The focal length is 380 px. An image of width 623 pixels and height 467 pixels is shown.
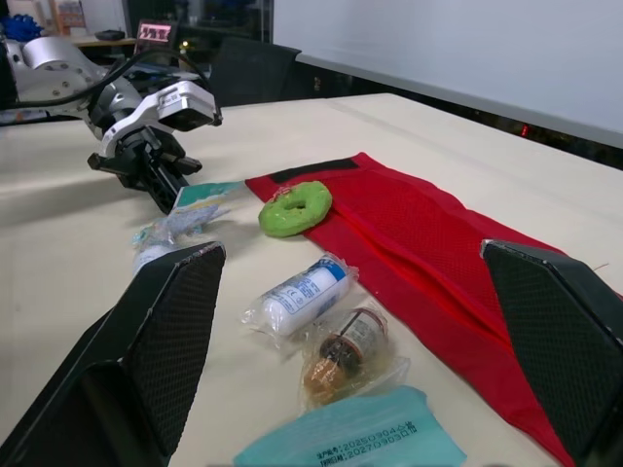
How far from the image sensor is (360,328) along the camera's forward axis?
0.228 metres

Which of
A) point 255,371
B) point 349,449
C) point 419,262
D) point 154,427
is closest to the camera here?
point 154,427

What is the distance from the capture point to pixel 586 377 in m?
0.064

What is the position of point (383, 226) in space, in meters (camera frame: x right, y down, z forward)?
(0.065, -0.007, 0.360)

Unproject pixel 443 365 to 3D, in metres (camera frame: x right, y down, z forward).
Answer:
(0.081, 0.082, 0.237)

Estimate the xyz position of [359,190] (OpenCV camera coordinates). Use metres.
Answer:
(0.051, -0.048, 0.427)

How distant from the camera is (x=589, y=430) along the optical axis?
0.064 metres

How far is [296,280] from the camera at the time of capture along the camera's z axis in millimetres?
259

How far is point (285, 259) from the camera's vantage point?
33.1 centimetres

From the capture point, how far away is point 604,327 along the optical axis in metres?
0.061

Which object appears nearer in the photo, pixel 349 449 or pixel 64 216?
pixel 349 449

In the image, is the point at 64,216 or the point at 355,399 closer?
the point at 355,399

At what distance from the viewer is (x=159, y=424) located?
0.212 feet

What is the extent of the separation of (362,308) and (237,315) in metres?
0.088

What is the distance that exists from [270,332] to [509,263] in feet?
0.593

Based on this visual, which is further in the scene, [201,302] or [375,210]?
[375,210]

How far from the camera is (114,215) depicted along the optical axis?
371 mm

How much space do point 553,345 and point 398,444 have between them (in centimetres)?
12.3

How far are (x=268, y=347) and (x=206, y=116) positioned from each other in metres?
0.225

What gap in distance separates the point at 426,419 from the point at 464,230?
8.65 inches

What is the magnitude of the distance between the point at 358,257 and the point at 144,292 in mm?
268

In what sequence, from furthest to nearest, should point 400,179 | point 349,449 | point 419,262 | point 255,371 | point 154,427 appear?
point 400,179, point 419,262, point 255,371, point 349,449, point 154,427

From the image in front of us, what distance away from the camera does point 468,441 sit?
19.5 centimetres
